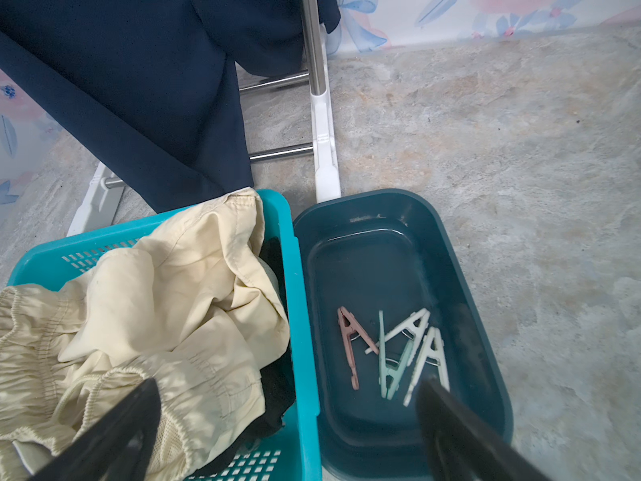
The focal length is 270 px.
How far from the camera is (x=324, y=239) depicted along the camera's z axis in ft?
1.179

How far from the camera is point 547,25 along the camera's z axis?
0.490m

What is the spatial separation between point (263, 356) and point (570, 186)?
0.413m

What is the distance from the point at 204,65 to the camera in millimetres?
350

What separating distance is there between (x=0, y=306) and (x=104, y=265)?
0.339 ft

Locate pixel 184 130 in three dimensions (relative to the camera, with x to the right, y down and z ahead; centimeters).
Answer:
(-18.9, -14.1, 35.5)

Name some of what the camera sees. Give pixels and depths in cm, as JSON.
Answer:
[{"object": "dark bin", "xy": [463, 293], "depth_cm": 26.4}]

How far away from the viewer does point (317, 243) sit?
0.358m

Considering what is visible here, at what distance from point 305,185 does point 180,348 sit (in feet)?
0.916

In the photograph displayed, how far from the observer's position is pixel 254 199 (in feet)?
0.861

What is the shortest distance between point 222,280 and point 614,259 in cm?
42.1

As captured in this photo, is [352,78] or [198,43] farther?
[352,78]

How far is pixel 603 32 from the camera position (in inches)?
18.41

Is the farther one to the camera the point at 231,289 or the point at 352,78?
the point at 352,78

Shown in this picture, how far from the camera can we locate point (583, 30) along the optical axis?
1.561ft

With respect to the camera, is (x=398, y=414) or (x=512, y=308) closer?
(x=398, y=414)

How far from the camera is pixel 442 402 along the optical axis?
8.3cm

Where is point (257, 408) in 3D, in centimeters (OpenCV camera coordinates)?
(-5.0, 12.2, 20.6)
